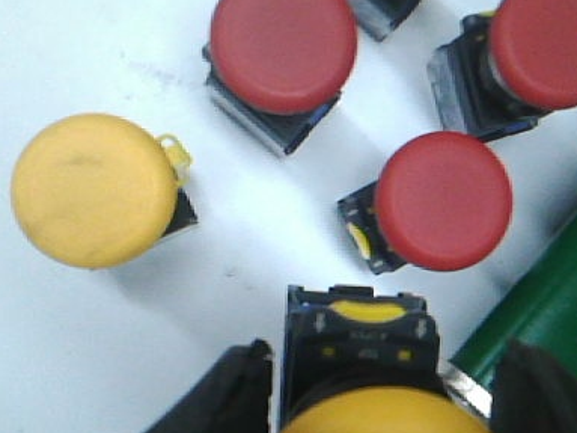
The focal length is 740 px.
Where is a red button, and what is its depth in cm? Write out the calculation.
Pixel: (283, 26)
Edges: (210, 39), (356, 39)
Apparent span = 356 - 210 = 146 px
Real span ≈ 3.8 cm
Depth = focal length · real span / apparent span = 740 · 3.8 / 146 = 19.3 cm
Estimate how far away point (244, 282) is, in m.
0.26
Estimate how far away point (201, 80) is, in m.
0.26
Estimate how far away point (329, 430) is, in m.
0.10
